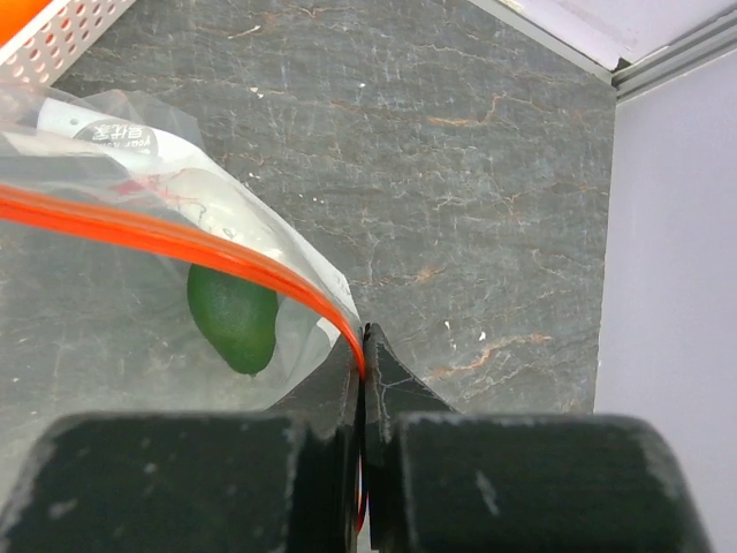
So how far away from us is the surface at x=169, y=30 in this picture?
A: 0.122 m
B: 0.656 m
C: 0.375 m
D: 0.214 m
C
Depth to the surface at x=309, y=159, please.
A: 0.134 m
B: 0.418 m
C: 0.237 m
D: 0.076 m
B
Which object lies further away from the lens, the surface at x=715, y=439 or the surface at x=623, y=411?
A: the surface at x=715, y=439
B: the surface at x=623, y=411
B
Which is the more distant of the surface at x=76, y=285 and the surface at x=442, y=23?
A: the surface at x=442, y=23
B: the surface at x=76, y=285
A
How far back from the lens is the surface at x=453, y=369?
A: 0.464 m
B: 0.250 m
A
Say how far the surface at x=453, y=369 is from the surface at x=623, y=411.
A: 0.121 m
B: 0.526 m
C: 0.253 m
C
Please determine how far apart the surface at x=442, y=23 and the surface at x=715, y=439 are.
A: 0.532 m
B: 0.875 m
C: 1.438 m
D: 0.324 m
A
